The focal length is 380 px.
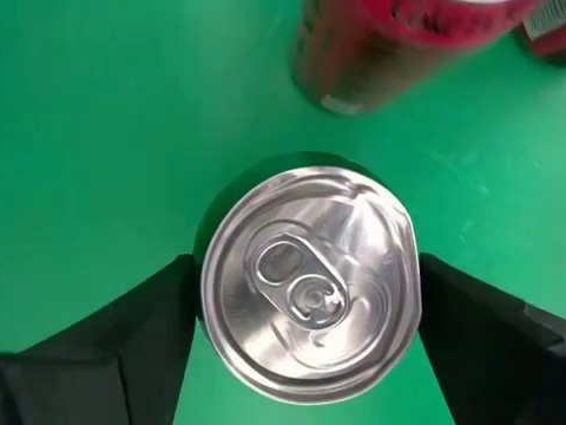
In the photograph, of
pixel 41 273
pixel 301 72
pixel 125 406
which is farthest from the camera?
pixel 41 273

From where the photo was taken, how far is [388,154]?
21.4 cm

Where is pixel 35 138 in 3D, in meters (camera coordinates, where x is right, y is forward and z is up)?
(-0.133, 0.201, 0.040)

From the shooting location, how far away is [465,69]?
0.702ft

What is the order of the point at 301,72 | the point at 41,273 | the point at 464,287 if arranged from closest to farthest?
the point at 464,287, the point at 301,72, the point at 41,273

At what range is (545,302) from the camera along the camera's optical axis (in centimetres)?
22.7

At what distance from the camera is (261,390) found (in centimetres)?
9.0

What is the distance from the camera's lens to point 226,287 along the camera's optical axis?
0.090m

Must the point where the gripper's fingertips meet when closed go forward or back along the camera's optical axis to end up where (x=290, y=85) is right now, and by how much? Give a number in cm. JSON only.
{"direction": "forward", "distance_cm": 9.9}

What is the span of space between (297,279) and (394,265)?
0.076ft

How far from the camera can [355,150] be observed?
21.3 cm

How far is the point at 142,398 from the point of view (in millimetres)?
67

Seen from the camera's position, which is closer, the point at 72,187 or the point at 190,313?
the point at 190,313

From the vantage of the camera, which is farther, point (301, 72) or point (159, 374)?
point (301, 72)

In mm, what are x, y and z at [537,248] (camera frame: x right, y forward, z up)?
(149, 224, -21)

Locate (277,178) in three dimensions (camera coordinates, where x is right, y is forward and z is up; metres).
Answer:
(-0.001, 0.087, 0.008)

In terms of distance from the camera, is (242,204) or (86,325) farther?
(242,204)

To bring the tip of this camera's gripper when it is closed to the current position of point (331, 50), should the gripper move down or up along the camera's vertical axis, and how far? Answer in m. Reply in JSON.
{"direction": "up", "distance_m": 0.075}

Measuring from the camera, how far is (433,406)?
0.746ft

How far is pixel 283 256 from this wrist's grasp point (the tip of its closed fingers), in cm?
2.4

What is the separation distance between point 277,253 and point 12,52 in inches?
7.95

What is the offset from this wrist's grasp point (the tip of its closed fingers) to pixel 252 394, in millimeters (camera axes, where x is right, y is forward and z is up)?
(-26, 110, -87)

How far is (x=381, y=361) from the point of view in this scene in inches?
3.61

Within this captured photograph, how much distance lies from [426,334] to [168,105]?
0.171 meters

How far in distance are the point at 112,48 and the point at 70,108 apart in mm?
39

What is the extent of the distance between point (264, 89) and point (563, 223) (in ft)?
0.621

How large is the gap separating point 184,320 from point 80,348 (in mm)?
30
